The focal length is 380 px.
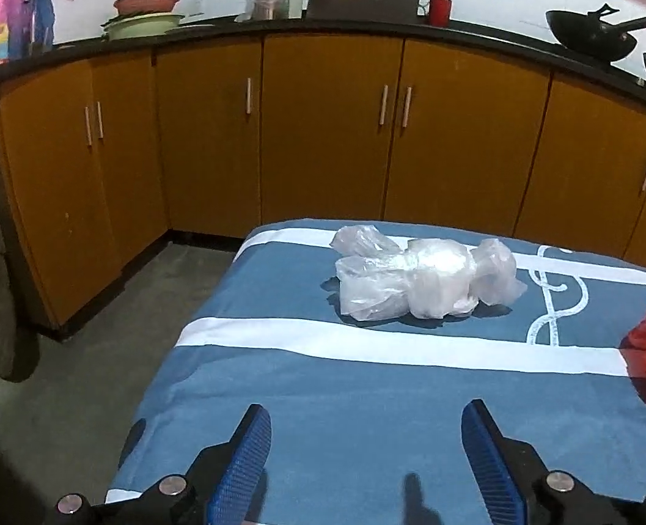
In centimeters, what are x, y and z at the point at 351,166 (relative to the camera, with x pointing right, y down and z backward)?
(7.3, -26.2, -100.5)

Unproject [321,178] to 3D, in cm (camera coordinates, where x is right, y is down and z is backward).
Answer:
(-0.6, -23.8, -104.5)

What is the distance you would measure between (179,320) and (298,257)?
81.4cm

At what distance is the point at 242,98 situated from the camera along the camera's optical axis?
3.240 feet

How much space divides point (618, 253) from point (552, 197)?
295 millimetres

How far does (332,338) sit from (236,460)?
0.474ft

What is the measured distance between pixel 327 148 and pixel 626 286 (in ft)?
2.731

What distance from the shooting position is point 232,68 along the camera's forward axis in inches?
37.51

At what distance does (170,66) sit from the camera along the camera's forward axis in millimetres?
990

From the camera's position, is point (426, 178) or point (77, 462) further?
point (426, 178)

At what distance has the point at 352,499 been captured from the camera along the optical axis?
0.456ft

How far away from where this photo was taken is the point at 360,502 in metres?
0.137

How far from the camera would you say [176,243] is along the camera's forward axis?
1.364m

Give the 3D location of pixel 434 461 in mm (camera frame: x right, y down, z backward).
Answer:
(51, 93, -154)

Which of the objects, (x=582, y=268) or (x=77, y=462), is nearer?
(x=582, y=268)

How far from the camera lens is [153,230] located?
1.207 m

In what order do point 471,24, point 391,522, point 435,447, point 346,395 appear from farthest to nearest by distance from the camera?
point 471,24
point 346,395
point 435,447
point 391,522

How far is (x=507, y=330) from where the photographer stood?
23.8 cm

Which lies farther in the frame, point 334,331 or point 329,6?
point 329,6

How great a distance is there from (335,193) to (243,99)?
1.257ft

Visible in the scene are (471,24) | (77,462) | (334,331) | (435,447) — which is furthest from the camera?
(471,24)

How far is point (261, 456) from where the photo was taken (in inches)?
4.13

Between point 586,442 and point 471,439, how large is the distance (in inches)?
4.85
